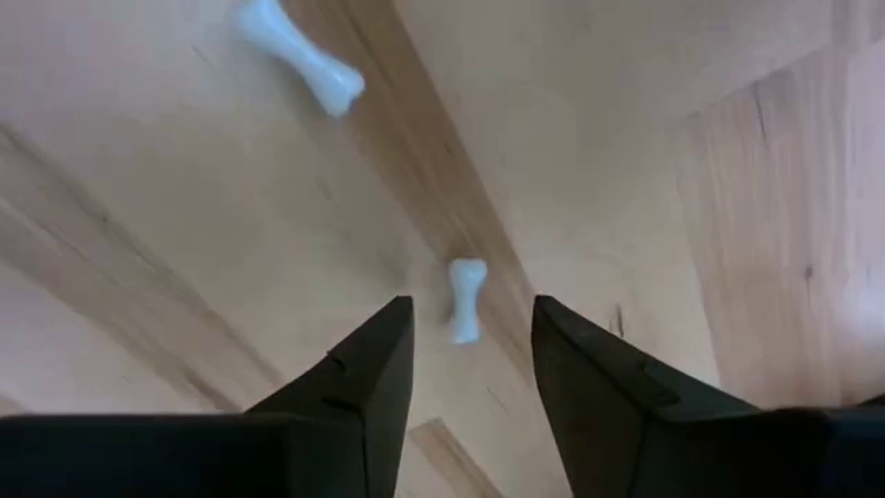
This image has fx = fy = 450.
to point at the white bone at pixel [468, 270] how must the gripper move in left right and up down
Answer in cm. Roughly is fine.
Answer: 0 centimetres left, 1 centimetre up
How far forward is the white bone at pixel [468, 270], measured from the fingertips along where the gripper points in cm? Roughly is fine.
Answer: 1 centimetre
